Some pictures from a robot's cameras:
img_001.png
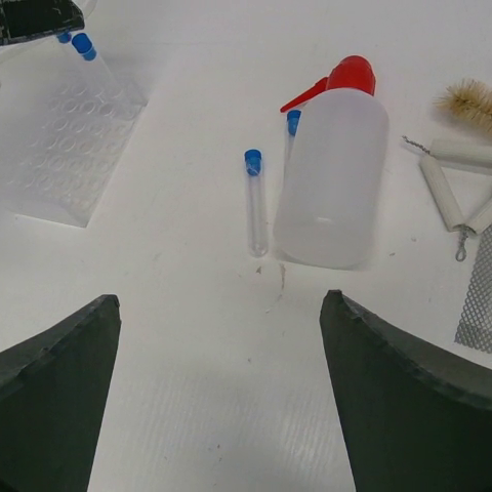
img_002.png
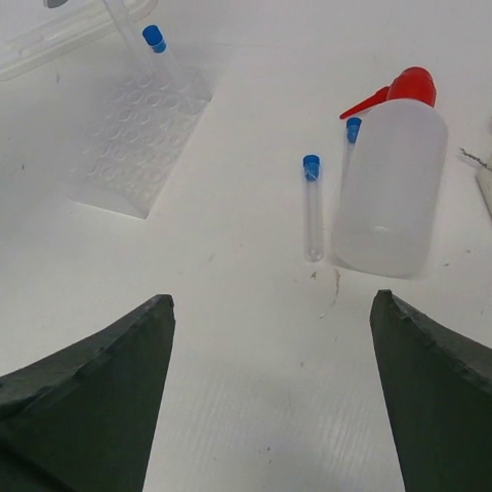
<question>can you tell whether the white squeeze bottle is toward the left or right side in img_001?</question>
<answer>right</answer>
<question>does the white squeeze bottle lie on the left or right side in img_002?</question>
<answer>right</answer>
